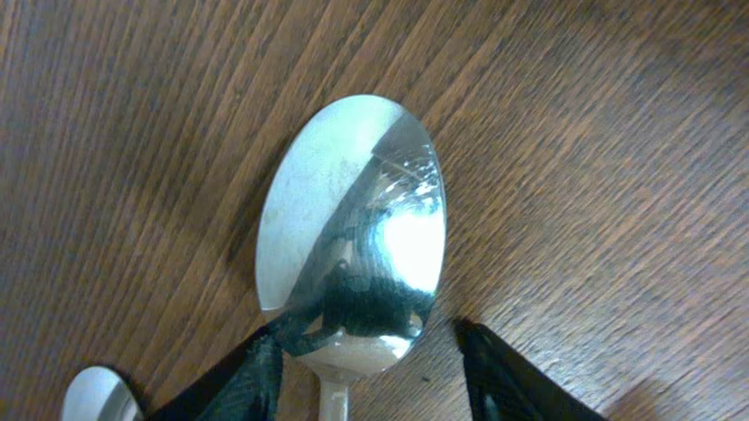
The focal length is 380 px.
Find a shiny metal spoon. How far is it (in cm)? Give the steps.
Location: (352, 232)
Opposite edges: (258, 245), (439, 270)
Apparent span = sqrt((439 - 258)^2 + (270 - 245)^2) = 183 px
True span ≈ 4.3 cm
Distance from the camera = focal length * true span / apparent span = 380 * 4.3 / 183 = 8.9 cm
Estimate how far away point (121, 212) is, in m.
0.108
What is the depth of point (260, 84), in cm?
8.8
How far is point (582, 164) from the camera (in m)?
0.080
